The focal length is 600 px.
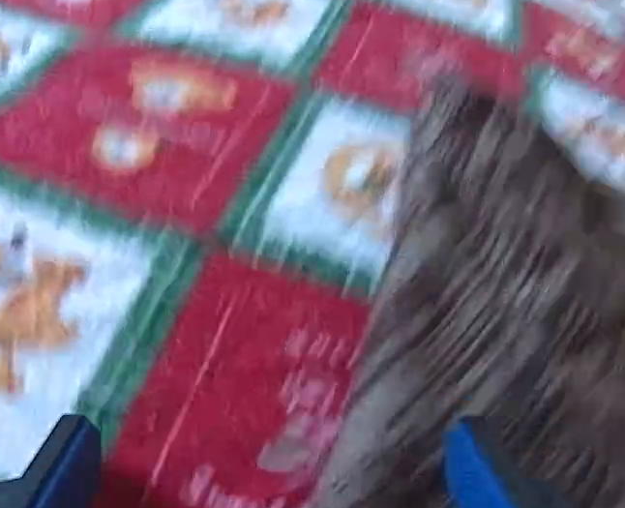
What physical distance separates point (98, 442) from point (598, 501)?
0.372 ft

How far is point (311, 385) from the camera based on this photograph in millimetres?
138

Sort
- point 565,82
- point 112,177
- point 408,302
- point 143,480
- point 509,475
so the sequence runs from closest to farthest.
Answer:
point 509,475
point 143,480
point 408,302
point 112,177
point 565,82

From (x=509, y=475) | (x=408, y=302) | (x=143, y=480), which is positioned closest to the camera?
(x=509, y=475)

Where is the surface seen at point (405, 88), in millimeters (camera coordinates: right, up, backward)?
(39, 69, -238)

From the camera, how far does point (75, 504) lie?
0.296 feet

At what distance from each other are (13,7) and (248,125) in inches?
5.42

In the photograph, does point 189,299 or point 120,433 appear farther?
point 189,299

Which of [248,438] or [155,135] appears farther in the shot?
[155,135]

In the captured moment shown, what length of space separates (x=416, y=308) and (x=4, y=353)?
9.9 cm

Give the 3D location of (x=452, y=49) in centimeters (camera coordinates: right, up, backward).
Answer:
(6.9, 9.9, -27.1)

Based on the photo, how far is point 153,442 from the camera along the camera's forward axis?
0.119 metres

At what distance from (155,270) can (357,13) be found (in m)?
0.188

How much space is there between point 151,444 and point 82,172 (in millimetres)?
91

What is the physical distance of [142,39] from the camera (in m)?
0.230

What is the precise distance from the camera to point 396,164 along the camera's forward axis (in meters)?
0.202

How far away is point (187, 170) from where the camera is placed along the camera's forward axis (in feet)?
0.588

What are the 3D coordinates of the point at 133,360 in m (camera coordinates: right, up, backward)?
(-0.041, -0.025, -0.132)

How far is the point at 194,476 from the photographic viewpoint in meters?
0.116

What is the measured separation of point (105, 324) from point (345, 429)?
0.062m

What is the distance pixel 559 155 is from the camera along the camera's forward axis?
205mm

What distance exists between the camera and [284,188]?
183 mm

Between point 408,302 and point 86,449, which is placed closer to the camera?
point 86,449
